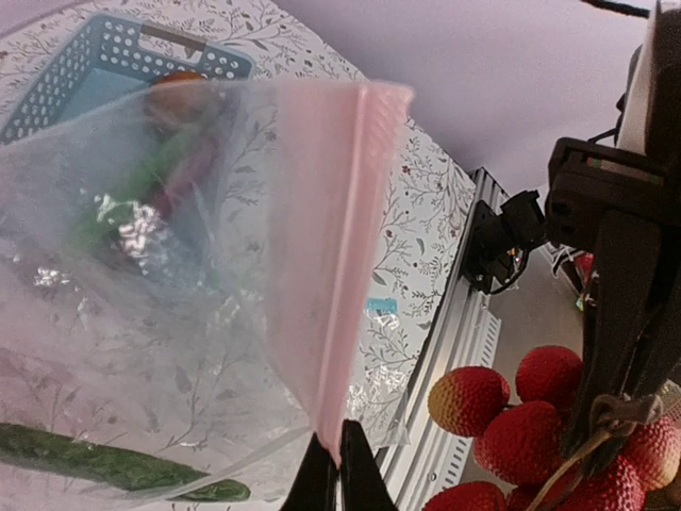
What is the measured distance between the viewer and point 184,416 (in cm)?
26.6

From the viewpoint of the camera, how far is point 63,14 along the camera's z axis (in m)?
0.344

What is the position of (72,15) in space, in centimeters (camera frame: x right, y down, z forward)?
(-38.3, -34.1, 35.2)

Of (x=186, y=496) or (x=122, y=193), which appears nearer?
(x=186, y=496)

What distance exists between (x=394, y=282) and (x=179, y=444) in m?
0.315

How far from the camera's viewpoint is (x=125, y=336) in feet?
0.882

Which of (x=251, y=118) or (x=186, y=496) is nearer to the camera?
(x=186, y=496)

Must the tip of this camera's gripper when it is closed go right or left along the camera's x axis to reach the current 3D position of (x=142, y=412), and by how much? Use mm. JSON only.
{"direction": "left", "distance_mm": 160}

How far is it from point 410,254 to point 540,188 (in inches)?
16.75

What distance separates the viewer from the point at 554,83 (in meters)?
0.537

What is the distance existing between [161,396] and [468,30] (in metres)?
0.705

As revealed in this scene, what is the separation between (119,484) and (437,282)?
0.455 meters

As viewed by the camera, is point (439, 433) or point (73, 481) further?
point (439, 433)

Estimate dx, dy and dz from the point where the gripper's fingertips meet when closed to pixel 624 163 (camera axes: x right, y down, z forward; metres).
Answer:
(0.098, -0.082, 0.002)

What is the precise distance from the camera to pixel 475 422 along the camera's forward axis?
0.152 m

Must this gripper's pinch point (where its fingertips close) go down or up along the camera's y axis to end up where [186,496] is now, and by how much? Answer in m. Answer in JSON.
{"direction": "down", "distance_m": 0.149}

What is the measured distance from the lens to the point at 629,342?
8.0cm

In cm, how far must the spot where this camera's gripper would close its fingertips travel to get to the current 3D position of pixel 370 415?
30.1

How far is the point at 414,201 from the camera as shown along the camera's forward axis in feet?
1.817

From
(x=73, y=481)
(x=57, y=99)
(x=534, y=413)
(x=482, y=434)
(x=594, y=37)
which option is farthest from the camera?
(x=594, y=37)

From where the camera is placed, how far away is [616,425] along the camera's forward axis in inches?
2.95

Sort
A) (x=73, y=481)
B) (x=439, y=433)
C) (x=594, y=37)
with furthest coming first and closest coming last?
1. (x=594, y=37)
2. (x=439, y=433)
3. (x=73, y=481)

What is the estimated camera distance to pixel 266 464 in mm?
280

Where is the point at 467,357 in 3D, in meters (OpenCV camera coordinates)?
(0.184, 0.150, 0.476)

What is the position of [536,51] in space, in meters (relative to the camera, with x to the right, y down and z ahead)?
(0.356, -0.355, 0.514)

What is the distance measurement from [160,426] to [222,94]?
1.141 feet

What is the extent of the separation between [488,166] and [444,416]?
688 millimetres
